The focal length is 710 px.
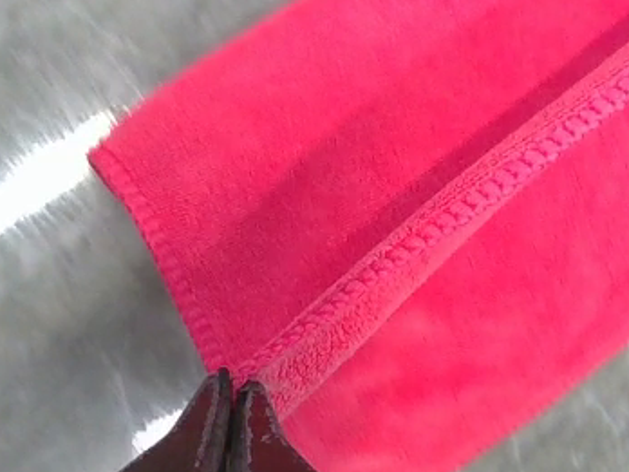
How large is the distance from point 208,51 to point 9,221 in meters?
0.079

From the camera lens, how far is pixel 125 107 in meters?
0.213

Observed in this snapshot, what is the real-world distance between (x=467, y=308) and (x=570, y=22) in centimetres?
9.4

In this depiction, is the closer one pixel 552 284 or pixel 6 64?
pixel 6 64

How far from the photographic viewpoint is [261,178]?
8.51 inches

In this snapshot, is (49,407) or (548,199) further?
(548,199)

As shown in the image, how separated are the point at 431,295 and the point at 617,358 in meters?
0.083

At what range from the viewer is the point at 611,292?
0.251m

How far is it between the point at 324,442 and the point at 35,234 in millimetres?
113

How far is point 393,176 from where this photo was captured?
221mm

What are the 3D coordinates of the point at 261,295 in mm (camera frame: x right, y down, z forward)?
(-16, 18, 212)

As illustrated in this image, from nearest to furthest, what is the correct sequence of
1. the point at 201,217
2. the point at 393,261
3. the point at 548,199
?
the point at 393,261 → the point at 201,217 → the point at 548,199

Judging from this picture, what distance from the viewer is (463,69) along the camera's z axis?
8.94 inches

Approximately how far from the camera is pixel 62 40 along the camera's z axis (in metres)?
0.208

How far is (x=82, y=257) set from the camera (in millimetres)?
214

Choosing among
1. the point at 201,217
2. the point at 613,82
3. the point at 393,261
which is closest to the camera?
the point at 393,261

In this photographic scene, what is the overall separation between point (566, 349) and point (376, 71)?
4.57 inches

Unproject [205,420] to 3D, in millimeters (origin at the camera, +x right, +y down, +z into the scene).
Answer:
(-18, 30, 112)

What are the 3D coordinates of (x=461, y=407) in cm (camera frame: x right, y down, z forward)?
(5.0, 5.9, 24.2)

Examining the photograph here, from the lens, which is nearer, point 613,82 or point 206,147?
point 613,82

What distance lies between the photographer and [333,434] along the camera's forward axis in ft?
0.748

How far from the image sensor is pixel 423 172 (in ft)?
0.730

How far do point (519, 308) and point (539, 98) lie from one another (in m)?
0.068
